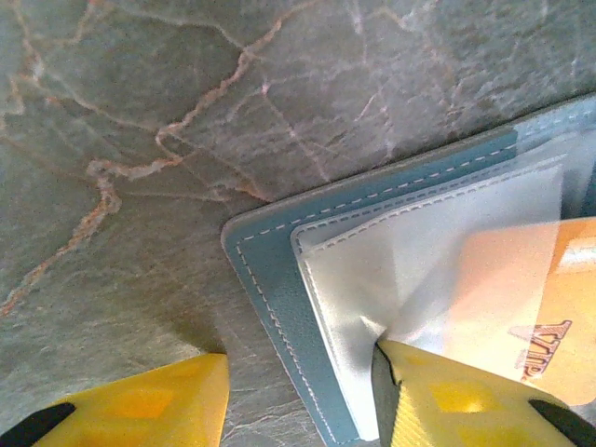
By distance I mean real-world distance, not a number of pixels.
range the spot at pixel (362, 332) to the spot at pixel (417, 414): 29 mm
range the spot at pixel (224, 247) to the spot at pixel (554, 119): 68 mm
range the spot at pixel (540, 309) to the spot at pixel (29, 342): 116 mm
the spot at pixel (417, 414) z-depth: 60 mm
closer one (the spot at pixel (455, 106), the spot at pixel (540, 309)): the spot at pixel (455, 106)
